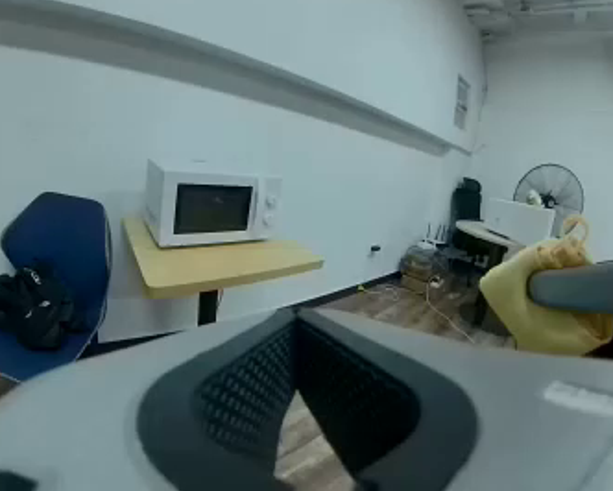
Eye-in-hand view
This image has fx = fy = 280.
[request] the depth at the spot at <370, 205>?
[reply] I'd say 2.17 meters.
[request] Compute the depth of the wooden counter at <231, 259> in camera coordinates.
[reply] 0.89 meters from the camera.
[request] Find the depth of the white microwave at <211, 205>.
[reply] Around 0.88 meters.
[request] The wooden counter at <231, 259> and the white microwave at <211, 205>: distance?
[reply] Somewhere around 0.19 meters.
